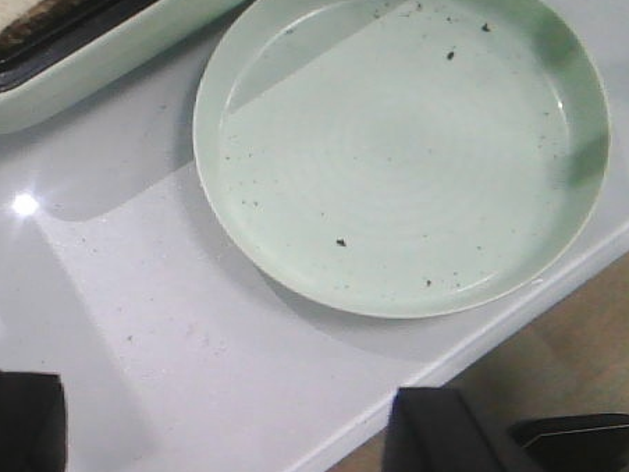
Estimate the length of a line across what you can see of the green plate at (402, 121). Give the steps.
Physical span ≈ 18.4 cm
Edges: (195, 142), (608, 142)
Span in the image = 608 - 195 = 413 px
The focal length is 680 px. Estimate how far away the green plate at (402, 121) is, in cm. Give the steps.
Distance = focal length · physical span / span in the image = 680 · 18.4 / 413 = 30.3 cm
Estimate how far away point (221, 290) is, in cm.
31.9
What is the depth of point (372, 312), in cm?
29.2
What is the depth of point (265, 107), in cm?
34.0
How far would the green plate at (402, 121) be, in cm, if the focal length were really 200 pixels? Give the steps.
Distance = focal length · physical span / span in the image = 200 · 18.4 / 413 = 8.9 cm
